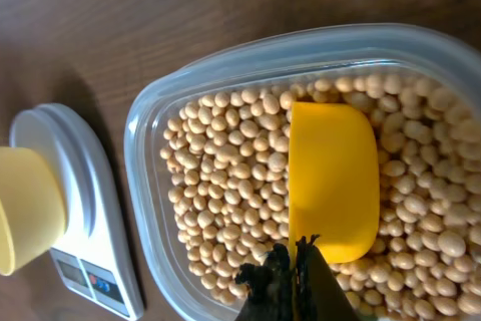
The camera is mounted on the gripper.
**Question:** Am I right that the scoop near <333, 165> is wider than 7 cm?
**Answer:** Nope.

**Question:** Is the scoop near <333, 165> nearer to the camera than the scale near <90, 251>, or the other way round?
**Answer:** scoop

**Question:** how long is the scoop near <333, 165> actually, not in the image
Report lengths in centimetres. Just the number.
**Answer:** 5.5

